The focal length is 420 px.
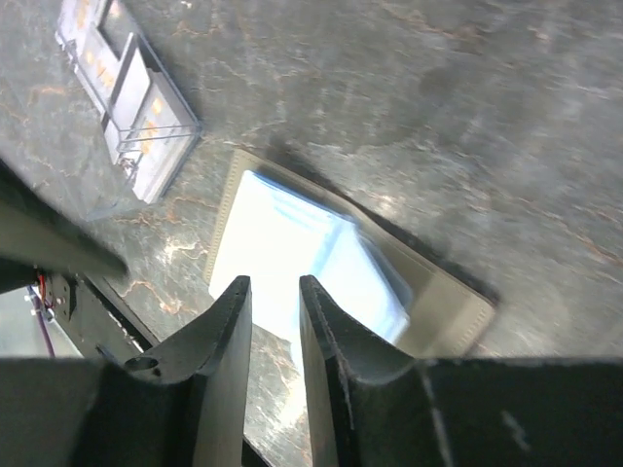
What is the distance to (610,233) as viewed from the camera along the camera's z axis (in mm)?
163

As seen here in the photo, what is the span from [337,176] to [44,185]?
1.349 ft

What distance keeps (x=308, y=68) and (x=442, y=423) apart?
0.703 ft

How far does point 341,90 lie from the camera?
8.43 inches

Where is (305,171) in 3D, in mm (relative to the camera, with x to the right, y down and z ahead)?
(-4, -35, 240)

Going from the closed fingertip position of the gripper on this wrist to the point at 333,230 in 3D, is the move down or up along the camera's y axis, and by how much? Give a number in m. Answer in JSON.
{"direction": "up", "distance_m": 0.019}

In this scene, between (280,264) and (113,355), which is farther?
(113,355)

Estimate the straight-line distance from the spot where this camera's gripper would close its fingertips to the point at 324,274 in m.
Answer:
0.08

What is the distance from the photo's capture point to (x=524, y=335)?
19.1 cm

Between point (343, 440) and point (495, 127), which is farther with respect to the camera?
point (495, 127)

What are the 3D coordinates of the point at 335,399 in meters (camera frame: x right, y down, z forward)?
(0.004, 0.027, 0.067)

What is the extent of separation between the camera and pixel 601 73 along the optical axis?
0.504ft

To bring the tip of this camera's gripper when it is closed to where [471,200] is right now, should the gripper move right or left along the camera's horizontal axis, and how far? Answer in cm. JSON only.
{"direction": "right", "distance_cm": 8.3}

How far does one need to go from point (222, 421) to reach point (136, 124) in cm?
27.8

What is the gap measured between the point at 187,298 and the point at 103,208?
0.14 metres

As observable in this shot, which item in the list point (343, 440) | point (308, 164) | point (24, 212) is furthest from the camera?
point (308, 164)

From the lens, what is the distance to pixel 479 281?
197 millimetres

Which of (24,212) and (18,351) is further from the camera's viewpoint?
(18,351)

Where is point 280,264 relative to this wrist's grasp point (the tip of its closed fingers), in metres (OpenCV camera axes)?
(-0.005, 0.000, 0.094)

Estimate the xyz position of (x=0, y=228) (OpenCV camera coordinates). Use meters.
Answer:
(-0.109, -0.002, 0.138)

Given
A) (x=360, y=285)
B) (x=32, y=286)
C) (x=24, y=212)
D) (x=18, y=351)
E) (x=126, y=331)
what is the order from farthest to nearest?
(x=18, y=351) → (x=32, y=286) → (x=126, y=331) → (x=360, y=285) → (x=24, y=212)

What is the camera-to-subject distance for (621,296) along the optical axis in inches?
6.56

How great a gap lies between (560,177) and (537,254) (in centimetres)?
3.2

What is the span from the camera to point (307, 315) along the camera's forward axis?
4.31 inches

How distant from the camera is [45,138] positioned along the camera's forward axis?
44.1 centimetres

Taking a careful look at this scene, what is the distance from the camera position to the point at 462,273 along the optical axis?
0.657 feet

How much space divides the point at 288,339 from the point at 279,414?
76 mm
